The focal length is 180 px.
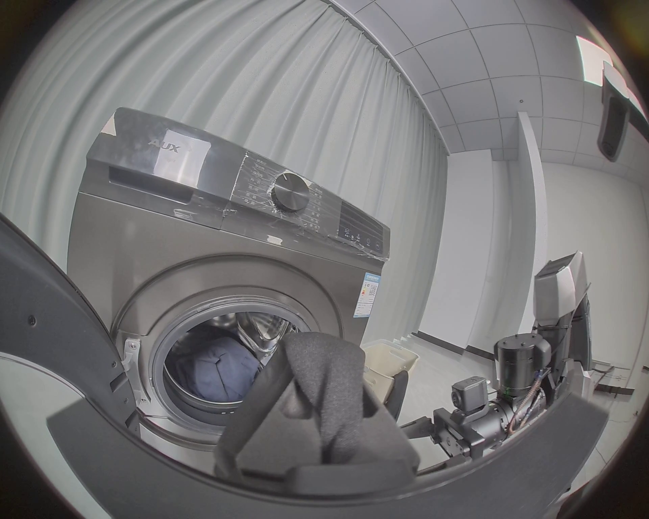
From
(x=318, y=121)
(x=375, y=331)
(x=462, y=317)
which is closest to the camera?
(x=318, y=121)

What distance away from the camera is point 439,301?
207.4 cm

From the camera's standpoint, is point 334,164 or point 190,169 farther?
point 334,164

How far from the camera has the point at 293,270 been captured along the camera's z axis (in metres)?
0.29

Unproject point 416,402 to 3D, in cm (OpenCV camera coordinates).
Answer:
(57.9, 90.2, 82.8)

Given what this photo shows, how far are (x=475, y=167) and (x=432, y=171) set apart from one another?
38.69 inches

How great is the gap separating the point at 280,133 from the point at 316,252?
76.0 cm

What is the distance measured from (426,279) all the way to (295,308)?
220.7 centimetres

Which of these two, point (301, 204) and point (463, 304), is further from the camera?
point (463, 304)

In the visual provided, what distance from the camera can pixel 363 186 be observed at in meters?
1.11

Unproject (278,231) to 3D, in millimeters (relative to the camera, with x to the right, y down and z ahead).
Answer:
(-69, -40, 256)

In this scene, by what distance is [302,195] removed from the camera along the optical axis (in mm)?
256

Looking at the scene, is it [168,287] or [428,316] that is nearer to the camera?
[168,287]

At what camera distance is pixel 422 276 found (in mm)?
1937

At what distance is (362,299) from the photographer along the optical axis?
0.41 meters

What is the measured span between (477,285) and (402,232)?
136.2 centimetres

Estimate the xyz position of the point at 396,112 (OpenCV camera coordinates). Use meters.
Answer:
(0.684, -1.389, 1.287)

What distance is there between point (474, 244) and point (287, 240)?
2579 mm

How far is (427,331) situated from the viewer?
211.4 centimetres

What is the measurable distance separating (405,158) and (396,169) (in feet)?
0.82

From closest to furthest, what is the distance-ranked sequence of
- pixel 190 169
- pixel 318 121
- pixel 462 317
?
1. pixel 190 169
2. pixel 318 121
3. pixel 462 317

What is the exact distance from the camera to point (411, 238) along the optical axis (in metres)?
1.60

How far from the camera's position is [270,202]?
0.778ft
